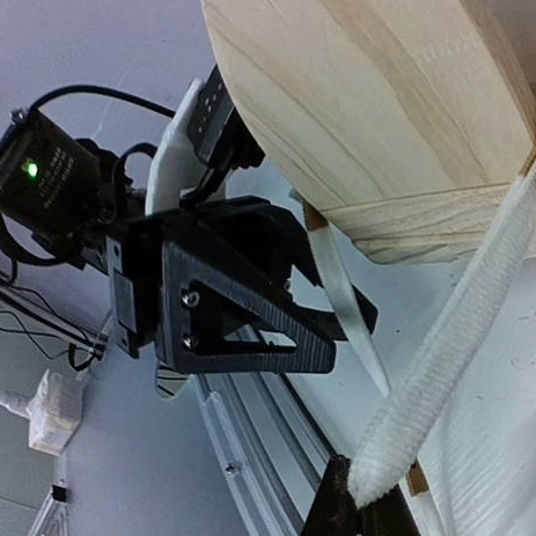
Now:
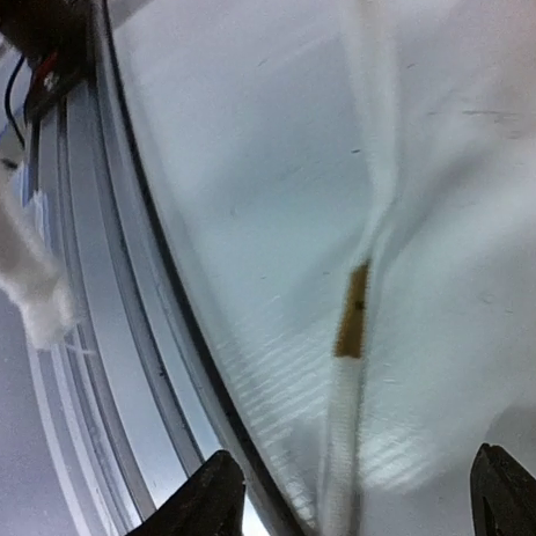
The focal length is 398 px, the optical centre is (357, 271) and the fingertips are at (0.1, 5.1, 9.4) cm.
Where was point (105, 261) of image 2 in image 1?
[269, 422]
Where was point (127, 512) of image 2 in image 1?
out of view
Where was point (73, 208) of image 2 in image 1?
[241, 399]
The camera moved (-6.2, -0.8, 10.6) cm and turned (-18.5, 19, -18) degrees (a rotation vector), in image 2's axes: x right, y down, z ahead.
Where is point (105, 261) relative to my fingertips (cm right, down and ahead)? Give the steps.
Match in image 1: (269, 422)
Lens distortion: too large to triangulate
Depth by eye ≈ 15.6 cm
Right of the camera ≈ -11.4 cm
Down from the camera ≈ -0.5 cm
From the fingertips = (right, down, depth) - fingertips = (-11.4, -0.5, 15.6) - (0.1, 5.1, 9.4) = (-11.5, -5.6, 6.2) cm
Would the fingertips close on that exact spot? no
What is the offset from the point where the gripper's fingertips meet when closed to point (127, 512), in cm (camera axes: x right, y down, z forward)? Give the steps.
Match in image 1: out of view, so can't triangulate
Depth by eye ≈ 11.4 cm
Right of the camera ≈ -8.7 cm
Down from the camera ≈ 9.1 cm
From the fingertips = (right, down, depth) - fingertips = (-8.7, 9.1, 11.4) - (0.1, 5.1, 9.4) = (-8.8, 4.0, 2.0) cm
Would the fingertips close on that exact spot? no
